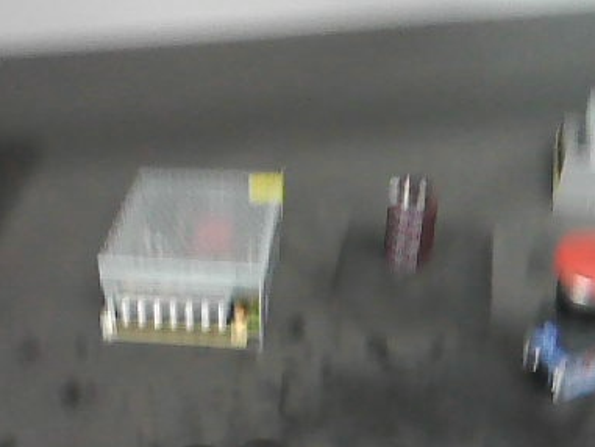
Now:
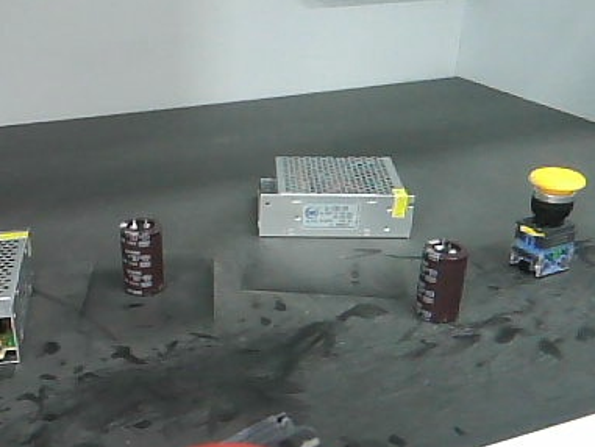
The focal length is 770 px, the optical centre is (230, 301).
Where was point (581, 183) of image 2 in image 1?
out of view
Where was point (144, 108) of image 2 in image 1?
[419, 10]
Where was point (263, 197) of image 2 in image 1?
[567, 148]
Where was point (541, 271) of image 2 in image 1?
out of view
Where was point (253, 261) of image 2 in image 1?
[545, 239]
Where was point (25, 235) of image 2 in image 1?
[278, 184]
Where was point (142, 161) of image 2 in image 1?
[413, 83]
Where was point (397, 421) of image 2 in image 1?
out of view
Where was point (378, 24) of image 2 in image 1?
out of view
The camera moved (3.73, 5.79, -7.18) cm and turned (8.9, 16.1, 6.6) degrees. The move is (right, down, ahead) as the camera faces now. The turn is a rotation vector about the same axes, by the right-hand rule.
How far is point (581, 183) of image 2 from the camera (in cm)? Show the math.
Match in image 1: out of view, so can't triangulate
Depth ≈ 57.0 cm
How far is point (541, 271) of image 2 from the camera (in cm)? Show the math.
Match in image 1: out of view, so can't triangulate
Depth ≈ 59.6 cm
